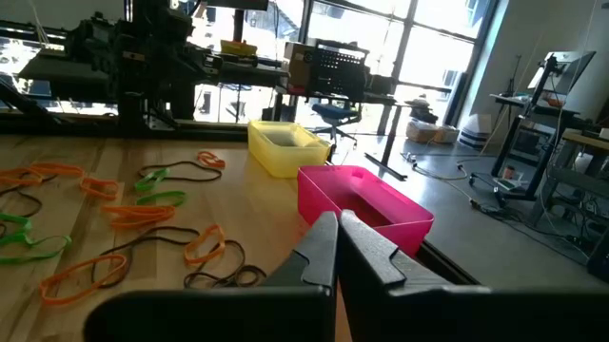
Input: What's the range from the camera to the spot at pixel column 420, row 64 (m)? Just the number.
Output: 4.344
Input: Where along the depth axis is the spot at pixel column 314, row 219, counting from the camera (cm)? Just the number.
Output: 43.5
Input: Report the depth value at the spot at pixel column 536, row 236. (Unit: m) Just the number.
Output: 2.472
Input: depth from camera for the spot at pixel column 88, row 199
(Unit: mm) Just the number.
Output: 412
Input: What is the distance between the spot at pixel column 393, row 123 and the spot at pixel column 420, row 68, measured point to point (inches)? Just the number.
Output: 62.7
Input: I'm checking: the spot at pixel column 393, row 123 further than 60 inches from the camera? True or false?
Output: True.
